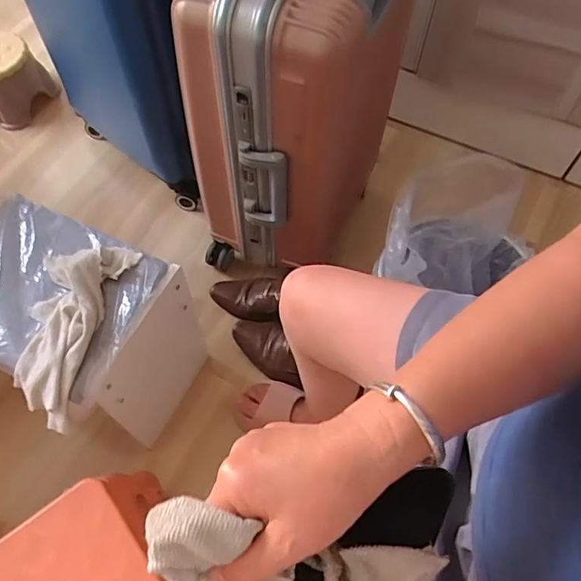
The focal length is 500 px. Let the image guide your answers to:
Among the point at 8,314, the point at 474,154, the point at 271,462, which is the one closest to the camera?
the point at 271,462

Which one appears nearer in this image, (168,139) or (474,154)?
(168,139)

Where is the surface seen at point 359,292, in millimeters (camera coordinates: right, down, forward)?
(73, 3, 552)

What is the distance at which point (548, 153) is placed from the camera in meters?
1.294

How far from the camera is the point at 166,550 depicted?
226mm

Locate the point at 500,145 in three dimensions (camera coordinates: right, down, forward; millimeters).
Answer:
(521, -359, 1331)

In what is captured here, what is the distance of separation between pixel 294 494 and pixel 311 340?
35.3cm

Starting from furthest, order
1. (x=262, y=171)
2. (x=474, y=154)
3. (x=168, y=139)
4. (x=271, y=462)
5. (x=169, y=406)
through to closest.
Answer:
(x=474, y=154), (x=168, y=139), (x=169, y=406), (x=262, y=171), (x=271, y=462)

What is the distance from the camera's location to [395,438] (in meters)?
0.249

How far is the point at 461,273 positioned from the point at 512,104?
2.078 feet

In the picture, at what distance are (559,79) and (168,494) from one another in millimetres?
1153

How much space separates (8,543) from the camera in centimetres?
61.1

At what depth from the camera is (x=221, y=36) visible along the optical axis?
0.642 metres

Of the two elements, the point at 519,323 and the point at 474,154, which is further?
the point at 474,154

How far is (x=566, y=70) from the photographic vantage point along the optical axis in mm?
1110

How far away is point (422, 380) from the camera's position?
0.264m

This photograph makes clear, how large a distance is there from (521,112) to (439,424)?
46.01 inches

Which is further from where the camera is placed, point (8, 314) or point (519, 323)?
point (8, 314)

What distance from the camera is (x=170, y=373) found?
978mm

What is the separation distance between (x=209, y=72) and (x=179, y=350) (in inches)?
20.21

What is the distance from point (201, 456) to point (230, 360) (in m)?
0.201

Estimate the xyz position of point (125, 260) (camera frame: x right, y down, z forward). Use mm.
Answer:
(-240, -43, 722)

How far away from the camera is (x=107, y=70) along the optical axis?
1.003 m
